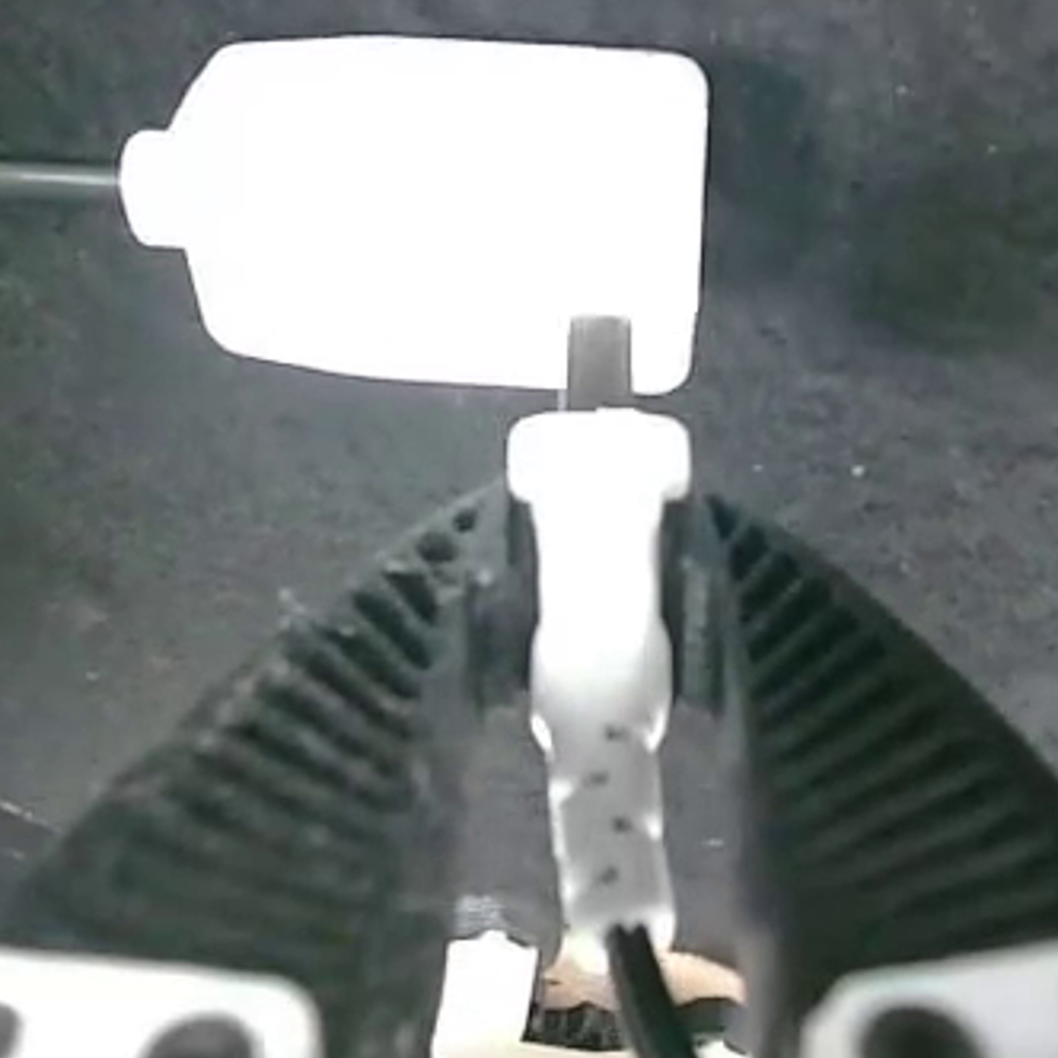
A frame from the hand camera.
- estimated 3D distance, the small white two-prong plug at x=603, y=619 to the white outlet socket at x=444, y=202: 3.9 centimeters.
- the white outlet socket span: 5.3 centimeters.
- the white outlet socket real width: 3.2 centimeters.
